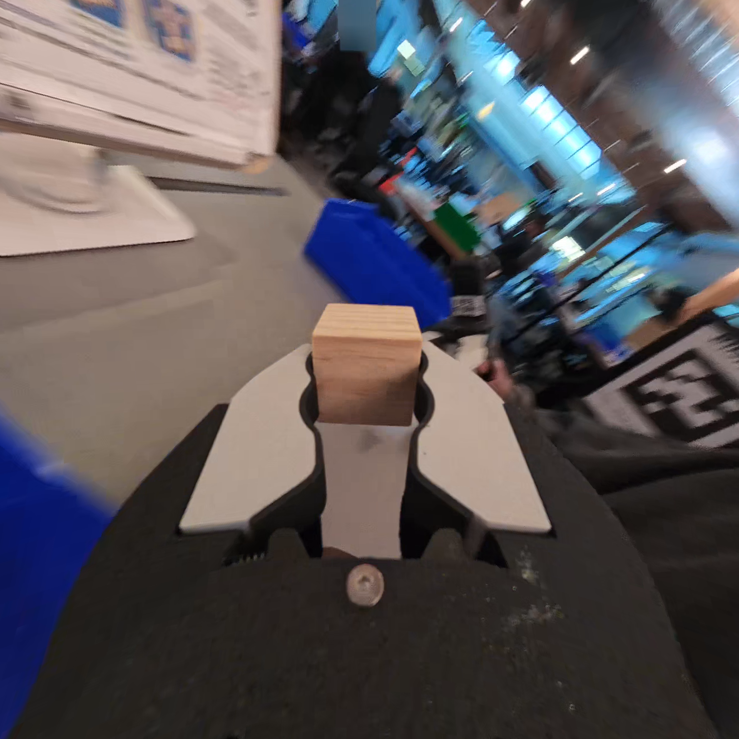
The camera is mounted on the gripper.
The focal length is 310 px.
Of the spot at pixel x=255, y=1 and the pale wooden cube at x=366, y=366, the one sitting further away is the spot at pixel x=255, y=1.
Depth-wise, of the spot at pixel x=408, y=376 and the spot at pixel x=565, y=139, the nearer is the spot at pixel x=408, y=376.
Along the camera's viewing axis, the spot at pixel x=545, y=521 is 62 mm out.
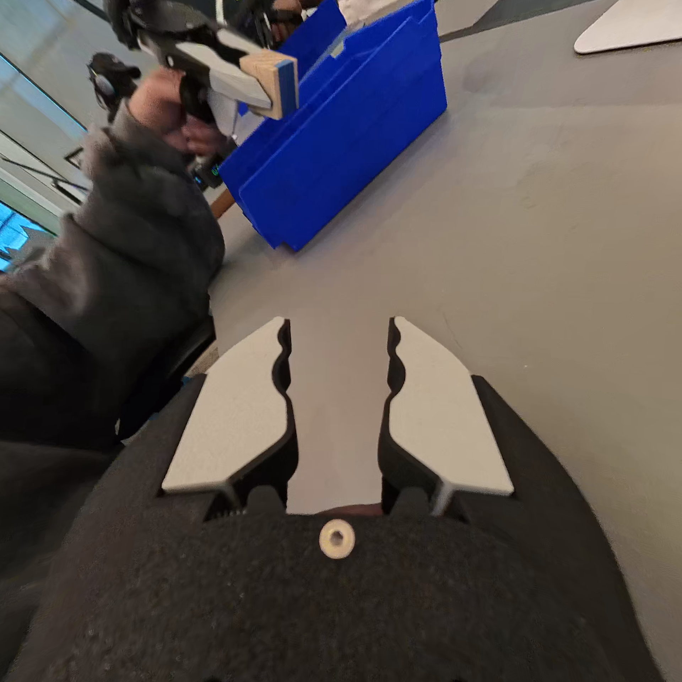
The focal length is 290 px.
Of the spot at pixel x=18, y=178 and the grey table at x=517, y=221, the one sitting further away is the spot at pixel x=18, y=178.
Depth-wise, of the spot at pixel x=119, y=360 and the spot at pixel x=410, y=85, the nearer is the spot at pixel x=410, y=85.
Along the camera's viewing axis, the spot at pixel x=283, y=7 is 672 mm out.
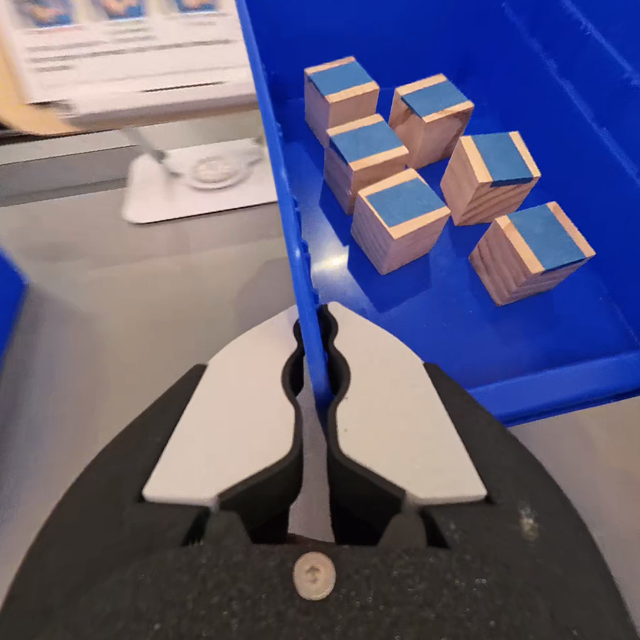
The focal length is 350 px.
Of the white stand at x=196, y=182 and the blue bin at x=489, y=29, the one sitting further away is the white stand.
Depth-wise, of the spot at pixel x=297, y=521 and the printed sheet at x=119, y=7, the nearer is the spot at pixel x=297, y=521.
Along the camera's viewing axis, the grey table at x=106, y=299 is 344 mm out.
